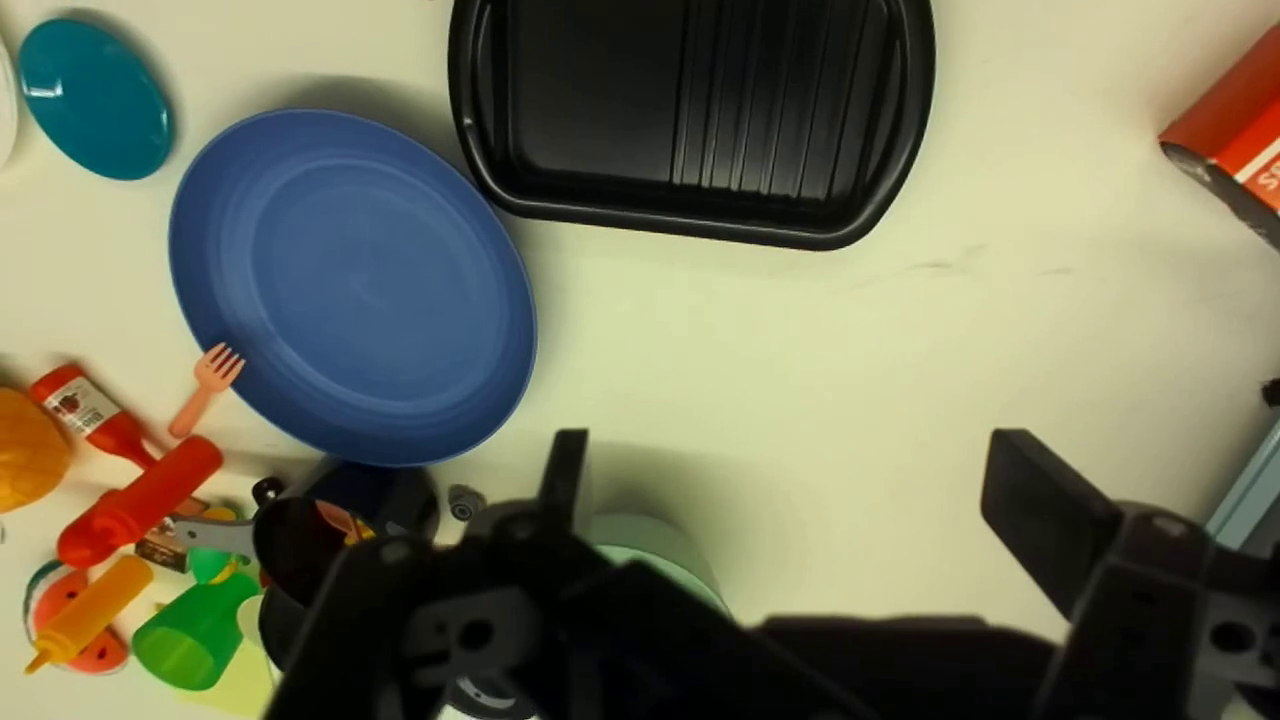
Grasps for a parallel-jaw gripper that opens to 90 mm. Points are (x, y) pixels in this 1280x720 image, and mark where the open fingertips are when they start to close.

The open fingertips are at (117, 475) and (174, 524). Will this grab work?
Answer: Yes

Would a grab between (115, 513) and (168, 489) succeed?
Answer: Yes

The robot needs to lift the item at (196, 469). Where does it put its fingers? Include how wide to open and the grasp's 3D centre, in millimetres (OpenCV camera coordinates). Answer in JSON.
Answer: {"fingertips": [[110, 475], [175, 526]], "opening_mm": 57, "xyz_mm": [-372, 104, 547]}

